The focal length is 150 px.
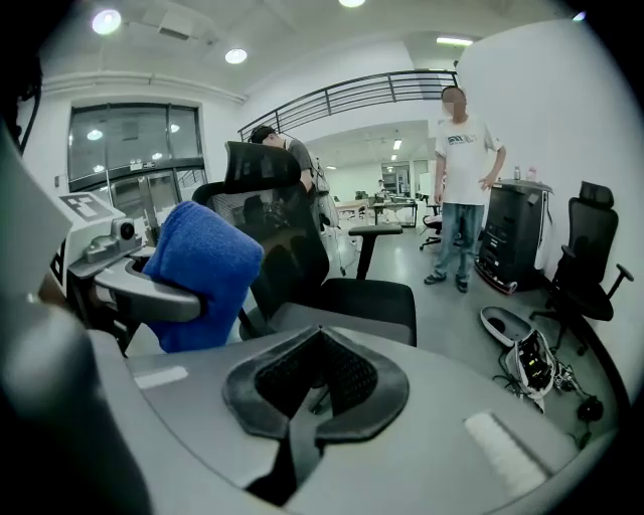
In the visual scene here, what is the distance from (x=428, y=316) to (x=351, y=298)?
2.921ft

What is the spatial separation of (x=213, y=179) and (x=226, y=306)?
5.015 metres

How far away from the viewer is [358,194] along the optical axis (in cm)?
577.5

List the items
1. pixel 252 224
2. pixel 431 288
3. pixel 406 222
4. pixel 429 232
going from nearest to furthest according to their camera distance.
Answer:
pixel 252 224
pixel 431 288
pixel 429 232
pixel 406 222

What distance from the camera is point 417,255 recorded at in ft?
6.509

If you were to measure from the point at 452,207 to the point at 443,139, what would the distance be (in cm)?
59.3

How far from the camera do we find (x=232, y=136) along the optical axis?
375.1 cm

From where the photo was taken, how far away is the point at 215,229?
0.100 m

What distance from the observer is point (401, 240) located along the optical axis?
2.587 m

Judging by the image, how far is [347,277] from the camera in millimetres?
1832

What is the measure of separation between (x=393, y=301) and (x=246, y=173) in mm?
735

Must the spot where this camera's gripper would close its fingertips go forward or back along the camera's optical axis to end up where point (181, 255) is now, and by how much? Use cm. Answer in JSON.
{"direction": "back", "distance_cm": 2.4}

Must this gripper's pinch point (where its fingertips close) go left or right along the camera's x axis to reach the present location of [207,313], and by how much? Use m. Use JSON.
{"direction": "left", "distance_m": 0.090}

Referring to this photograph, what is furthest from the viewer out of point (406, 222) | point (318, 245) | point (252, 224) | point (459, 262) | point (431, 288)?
point (406, 222)

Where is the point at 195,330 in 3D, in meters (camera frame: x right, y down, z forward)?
(-0.110, 0.069, 0.100)

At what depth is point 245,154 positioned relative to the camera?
387 millimetres

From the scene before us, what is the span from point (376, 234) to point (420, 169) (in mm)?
8249

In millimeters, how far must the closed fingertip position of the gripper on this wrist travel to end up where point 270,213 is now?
503

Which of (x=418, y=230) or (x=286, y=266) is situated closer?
(x=286, y=266)

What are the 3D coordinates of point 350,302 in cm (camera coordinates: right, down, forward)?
(12.5, 23.0, 65.6)

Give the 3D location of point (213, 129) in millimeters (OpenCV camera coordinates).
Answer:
(-3174, -3547, 3141)

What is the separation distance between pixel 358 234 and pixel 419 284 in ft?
3.981

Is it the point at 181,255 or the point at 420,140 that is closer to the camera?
the point at 181,255

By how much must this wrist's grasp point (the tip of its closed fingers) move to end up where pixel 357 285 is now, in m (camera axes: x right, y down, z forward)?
(0.184, 0.122, 0.646)

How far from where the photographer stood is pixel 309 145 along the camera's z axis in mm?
3724

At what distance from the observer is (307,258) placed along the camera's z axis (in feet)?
2.155
